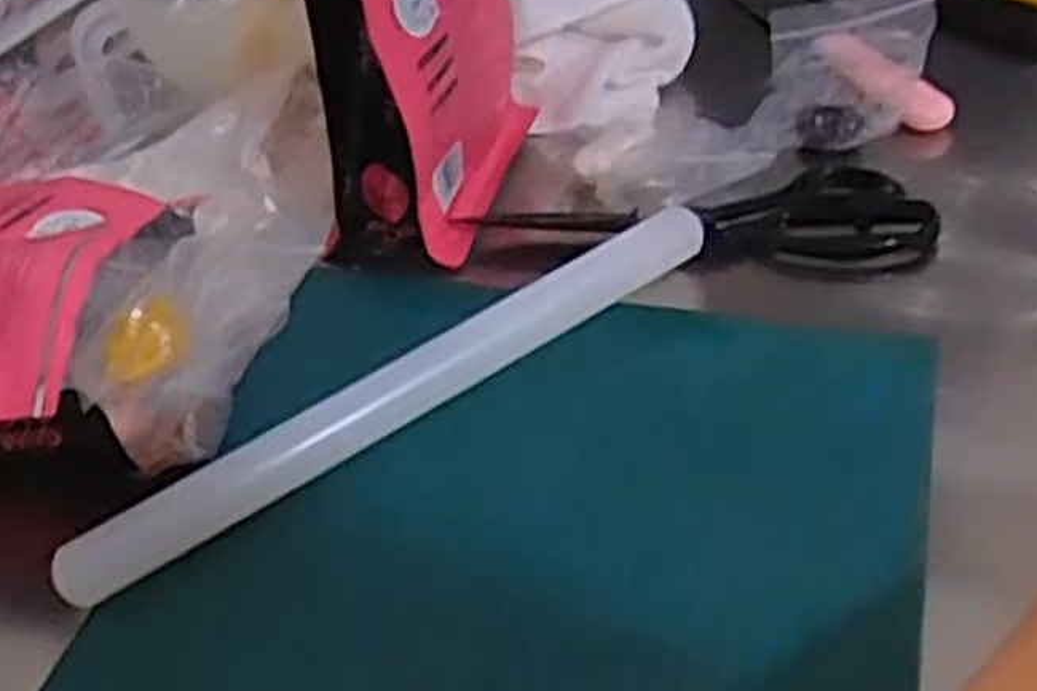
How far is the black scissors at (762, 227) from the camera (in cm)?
60.3
